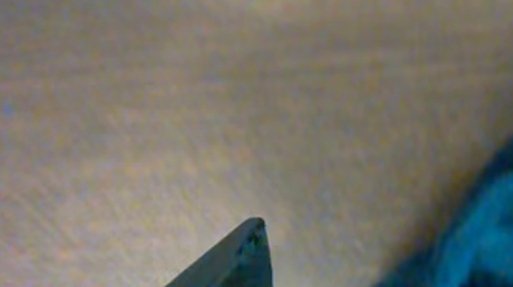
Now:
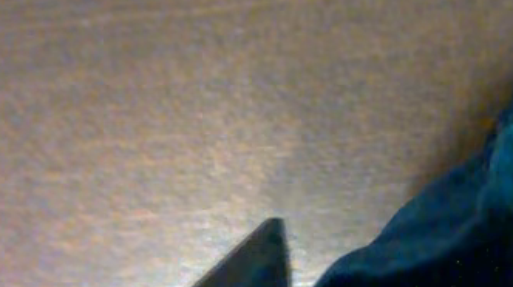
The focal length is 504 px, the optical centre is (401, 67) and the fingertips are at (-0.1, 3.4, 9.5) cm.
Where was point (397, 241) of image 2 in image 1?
out of view
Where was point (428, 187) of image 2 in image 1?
[398, 268]
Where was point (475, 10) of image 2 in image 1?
[439, 121]
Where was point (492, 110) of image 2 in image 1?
[450, 208]
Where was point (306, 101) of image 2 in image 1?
[298, 193]
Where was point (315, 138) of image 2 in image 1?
[304, 226]
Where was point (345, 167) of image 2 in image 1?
[329, 254]
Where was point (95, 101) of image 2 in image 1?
[114, 186]
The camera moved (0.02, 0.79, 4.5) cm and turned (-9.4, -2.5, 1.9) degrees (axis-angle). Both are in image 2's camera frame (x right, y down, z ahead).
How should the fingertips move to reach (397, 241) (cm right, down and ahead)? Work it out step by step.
Match in image 1: out of view, so can't triangulate
Estimated depth ≈ 8.7 cm
Right of the camera = (x − centre x) × depth ÷ focal length = (397 − 401) × 8.7 ÷ 504 = -0.1 cm
Down from the camera = (y − centre y) × depth ÷ focal length = (241 − 67) × 8.7 ÷ 504 = 3.0 cm
Offset = (right, down, depth) − fingertips = (-0.1, 3.0, 8.7) − (-0.1, 3.4, 9.5) = (0.0, -0.4, -0.8) cm
Would closing now pinch that exact spot? yes
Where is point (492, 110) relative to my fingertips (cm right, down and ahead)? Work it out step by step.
Match in image 1: (450, 208)
Lens distortion: small
Without the rotation = (450, 208) rotated by (9.4, 2.5, -1.9) degrees = (474, 121)
Parallax in x = 474 − 492 = -18 px
Pixels from centre = 474 − 401 = 73 px
Depth = (focal length × move right − pixels from centre × move ahead) ÷ parallax = (504 × 0.02 − 73 × 4.5) ÷ (-18) = (10.08 − 328.5) ÷ (-18) = -318.42 ÷ (-18) = 17.7 cm
Right of the camera = (x − centre x) × depth ÷ focal length = (492 − 401) × 17.7 ÷ 504 = 3.2 cm
Down from the camera = (y − centre y) × depth ÷ focal length = (110 − 67) × 17.7 ÷ 504 = 1.5 cm
Offset = (right, down, depth) − fingertips = (3.2, 1.5, 17.7) − (-0.1, 3.4, 9.5) = (3.3, -1.9, 8.2) cm
Would closing now pinch that exact spot? no
